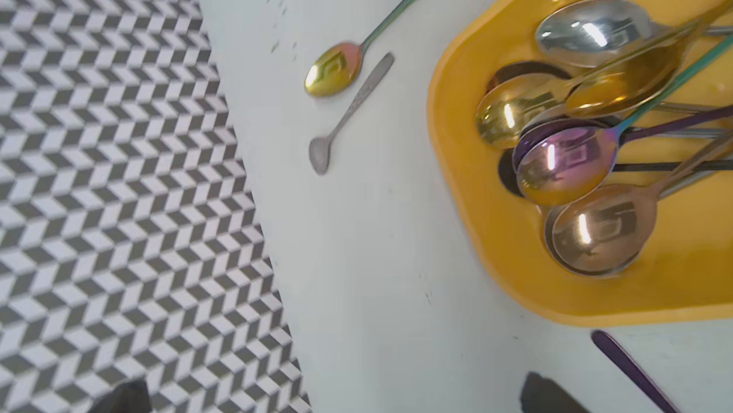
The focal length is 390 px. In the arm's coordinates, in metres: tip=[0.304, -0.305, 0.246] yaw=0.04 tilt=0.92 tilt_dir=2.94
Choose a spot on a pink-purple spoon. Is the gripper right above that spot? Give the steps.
Pink-purple spoon: pixel (567, 167)
Spot straight below the gripper: (612, 196)
Offset right in the picture ≈ -0.019 m
Offset up in the picture ≈ 0.014 m
Picture right, in the arm's axes = (cos(yaw), sin(yaw)) = (cos(0.04), sin(0.04)) = (0.999, 0.040)
Picture up, in the arm's axes = (-sin(yaw), cos(yaw)) = (-0.040, 0.999)
Move = offset right * picture right + offset up * picture up = -0.019 * (0.999, 0.040) + 0.014 * (-0.040, 0.999) = (-0.020, 0.013) m
Target = tip + move = (0.304, -0.305) + (-0.020, 0.013) = (0.284, -0.292) m
Length of the move = sqrt((-0.020)^2 + 0.013^2) = 0.024 m
Lined up (within 0.02 m)? 0.024 >= 0.02, so no
